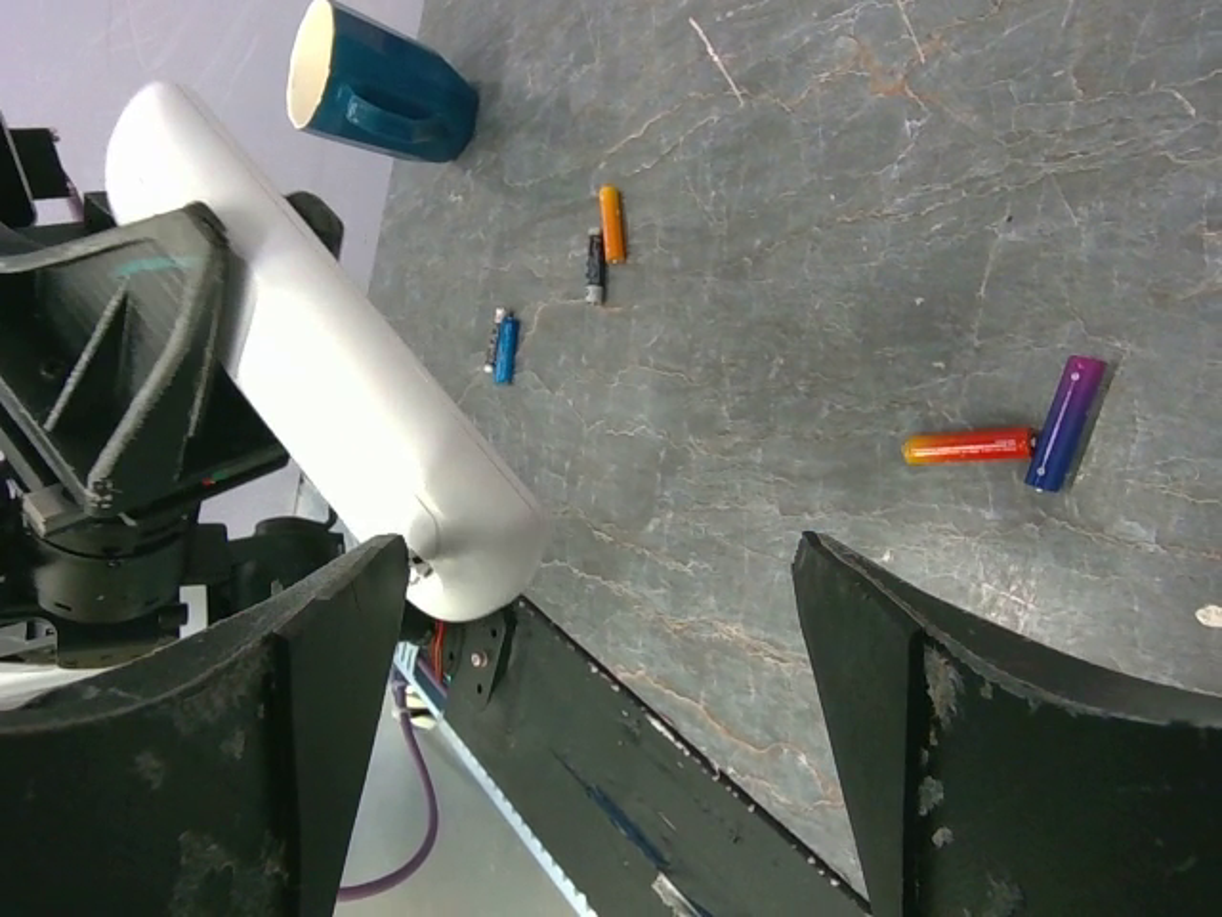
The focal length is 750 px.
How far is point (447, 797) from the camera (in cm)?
50.9
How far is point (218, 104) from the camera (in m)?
0.604
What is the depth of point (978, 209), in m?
0.263
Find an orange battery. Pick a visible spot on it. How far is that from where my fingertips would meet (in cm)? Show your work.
Where the fingertips would meet: at (596, 551), depth ≈ 14.9 cm
Orange battery: at (1016, 440), depth ≈ 24.0 cm
Forward = object depth - fingertip depth = 24.0 - 14.9 = 9.1 cm
Right of the fingertips ≈ 13.5 cm
Down from the fingertips ≈ -2.4 cm
Distance = sqrt(forward^2 + right^2 + down^2) = sqrt(9.1^2 + 13.5^2 + (-2.4)^2) = 16.5 cm
